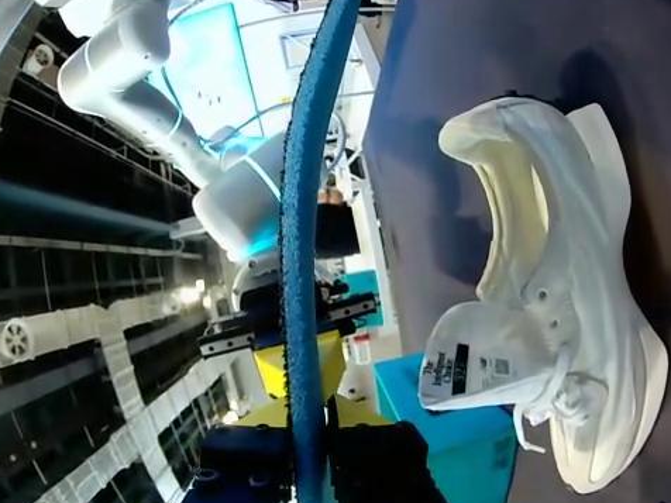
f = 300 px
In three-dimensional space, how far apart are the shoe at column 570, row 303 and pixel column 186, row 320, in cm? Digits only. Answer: 722.4
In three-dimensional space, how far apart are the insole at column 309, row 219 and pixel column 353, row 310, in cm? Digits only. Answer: 15.4
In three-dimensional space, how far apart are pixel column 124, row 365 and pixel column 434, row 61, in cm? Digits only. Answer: 571.3
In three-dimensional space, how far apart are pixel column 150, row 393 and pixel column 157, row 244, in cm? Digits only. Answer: 324.9
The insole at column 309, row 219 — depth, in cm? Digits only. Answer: 7.6
